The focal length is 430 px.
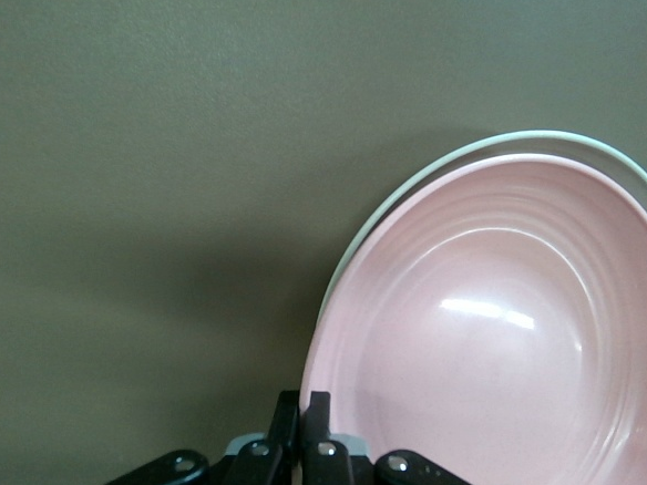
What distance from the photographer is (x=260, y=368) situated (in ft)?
0.663

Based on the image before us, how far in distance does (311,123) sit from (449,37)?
0.072 m

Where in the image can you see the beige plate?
[548, 135]

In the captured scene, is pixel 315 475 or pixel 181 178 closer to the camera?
pixel 315 475

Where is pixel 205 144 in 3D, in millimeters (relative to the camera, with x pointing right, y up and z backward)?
(-48, 40, -177)

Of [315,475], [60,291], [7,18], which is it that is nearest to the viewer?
[315,475]

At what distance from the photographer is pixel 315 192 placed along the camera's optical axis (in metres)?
0.190

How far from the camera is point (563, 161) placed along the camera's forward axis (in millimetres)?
166

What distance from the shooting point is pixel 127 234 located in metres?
0.178

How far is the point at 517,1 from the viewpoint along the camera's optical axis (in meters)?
0.191

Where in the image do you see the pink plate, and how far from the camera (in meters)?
[504, 339], 0.186 meters

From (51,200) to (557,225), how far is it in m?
0.208

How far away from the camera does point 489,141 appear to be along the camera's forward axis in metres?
0.199

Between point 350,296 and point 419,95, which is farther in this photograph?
point 419,95

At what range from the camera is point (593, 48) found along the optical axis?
0.203 metres

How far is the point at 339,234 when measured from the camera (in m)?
0.197

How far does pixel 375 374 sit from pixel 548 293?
0.287ft

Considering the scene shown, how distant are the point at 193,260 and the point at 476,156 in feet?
0.451

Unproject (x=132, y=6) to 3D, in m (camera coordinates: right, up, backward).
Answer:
(-0.071, 0.088, -0.162)
